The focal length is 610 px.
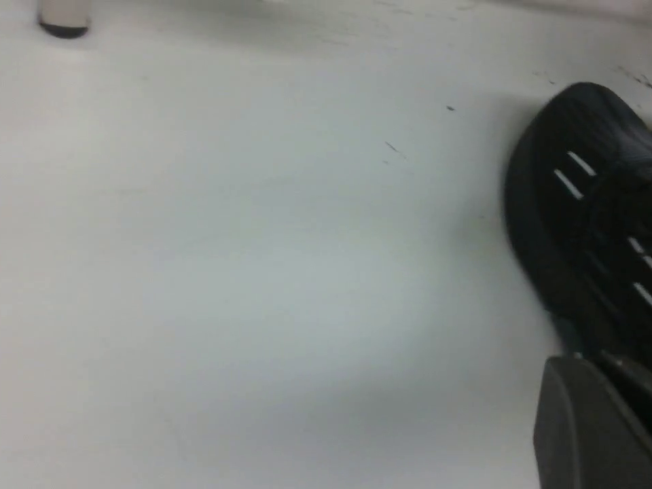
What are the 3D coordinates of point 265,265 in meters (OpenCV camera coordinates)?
(-0.027, 0.010, 0.276)

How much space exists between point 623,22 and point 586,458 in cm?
59.1

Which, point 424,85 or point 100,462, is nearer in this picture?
point 100,462

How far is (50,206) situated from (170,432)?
0.359 ft

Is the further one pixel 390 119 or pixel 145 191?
pixel 390 119

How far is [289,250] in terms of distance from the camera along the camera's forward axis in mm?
285

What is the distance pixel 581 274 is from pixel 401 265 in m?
0.084

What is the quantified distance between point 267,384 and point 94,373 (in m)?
0.064

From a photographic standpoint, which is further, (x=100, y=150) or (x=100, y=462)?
(x=100, y=150)

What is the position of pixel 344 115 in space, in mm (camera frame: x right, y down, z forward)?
(11, -75, 356)

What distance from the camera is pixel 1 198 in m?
0.256

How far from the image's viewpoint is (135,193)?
0.910 feet

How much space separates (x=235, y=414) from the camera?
0.231 metres

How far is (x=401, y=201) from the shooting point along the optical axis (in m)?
0.329

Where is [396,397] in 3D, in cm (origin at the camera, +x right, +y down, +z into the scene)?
(3.0, 6.5, 25.7)

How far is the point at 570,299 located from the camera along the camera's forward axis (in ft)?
0.936

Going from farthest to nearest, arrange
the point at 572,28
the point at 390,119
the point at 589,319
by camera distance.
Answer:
the point at 572,28, the point at 390,119, the point at 589,319

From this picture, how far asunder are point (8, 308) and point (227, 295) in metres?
0.080

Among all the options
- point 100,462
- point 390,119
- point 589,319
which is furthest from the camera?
point 390,119

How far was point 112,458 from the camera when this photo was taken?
210mm

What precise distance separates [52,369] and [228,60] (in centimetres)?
20.0

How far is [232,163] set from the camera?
307mm

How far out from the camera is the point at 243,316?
0.257 m
